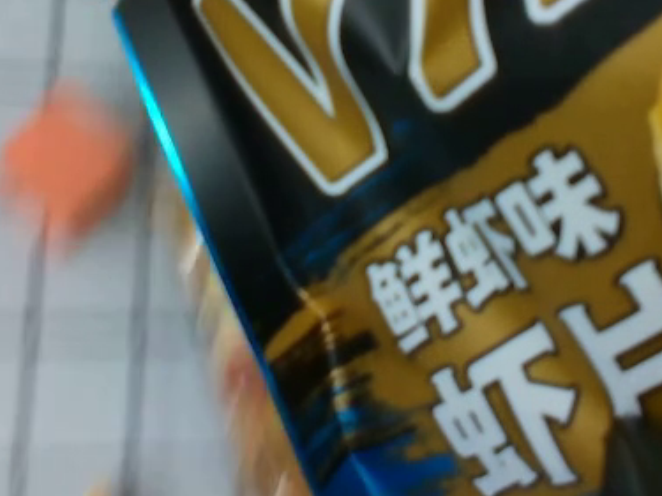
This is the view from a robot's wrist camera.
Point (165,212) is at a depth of 16.7 in.
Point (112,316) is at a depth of 16.1 in.
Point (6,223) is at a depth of 16.2 in.
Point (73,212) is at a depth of 15.4 in.
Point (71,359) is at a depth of 15.9 in.
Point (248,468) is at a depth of 15.6 in.
